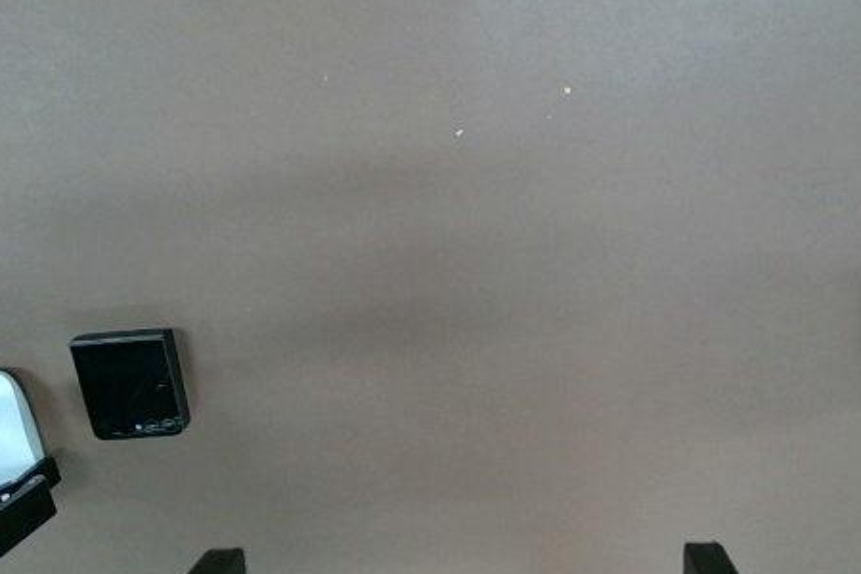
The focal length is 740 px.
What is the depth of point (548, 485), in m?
0.59
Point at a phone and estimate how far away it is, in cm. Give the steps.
Location: (131, 377)
Edges: (120, 331), (140, 437)
Size in pixels = √((140 − 120)² + (437 − 331)²) = 108 px
Actual size ≈ 8.4 cm
Depth = focal length × actual size / size in pixels = 740 × 8.4 / 108 = 57.6 cm
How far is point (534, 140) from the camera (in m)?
0.52
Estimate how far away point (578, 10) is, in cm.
49.6
